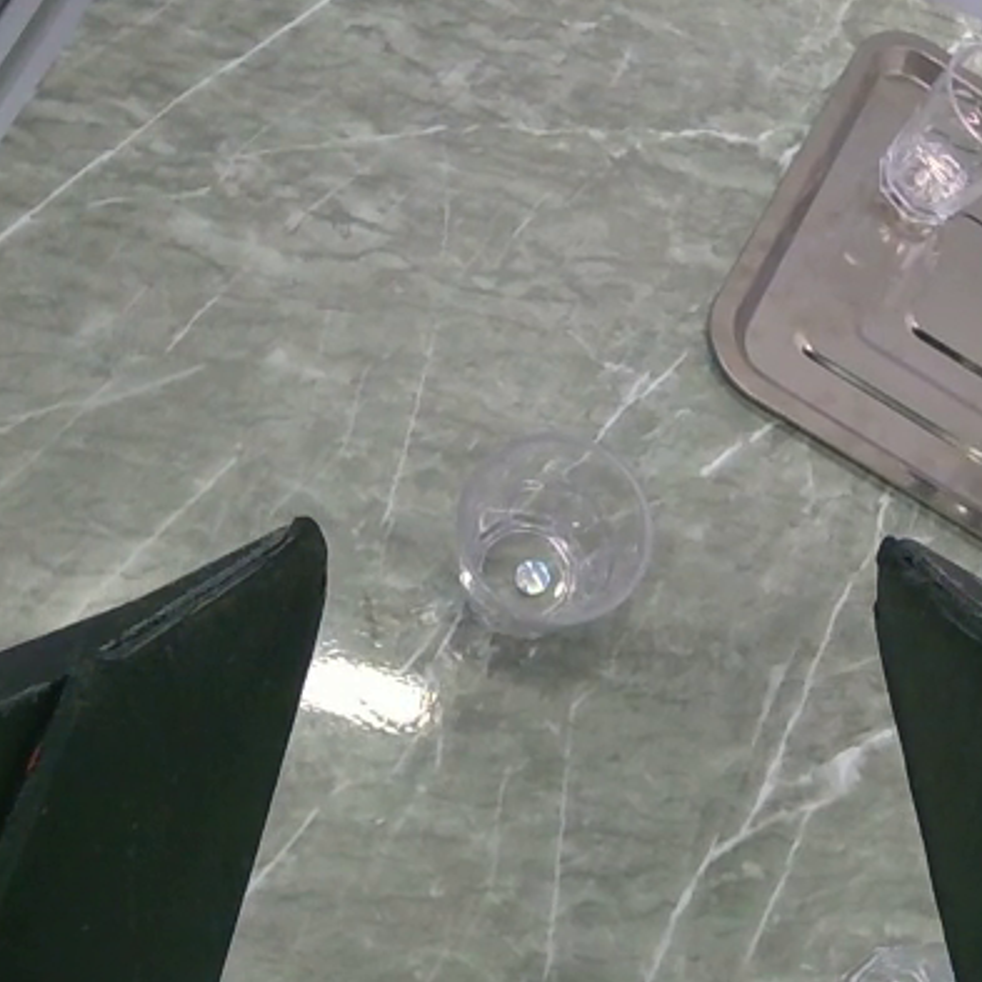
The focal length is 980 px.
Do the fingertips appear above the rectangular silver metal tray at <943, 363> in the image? No.
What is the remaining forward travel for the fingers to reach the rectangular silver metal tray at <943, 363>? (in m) Close to 0.250 m.
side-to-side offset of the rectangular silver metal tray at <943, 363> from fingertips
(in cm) It comes to 15.1 cm right.
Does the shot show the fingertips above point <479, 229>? No.
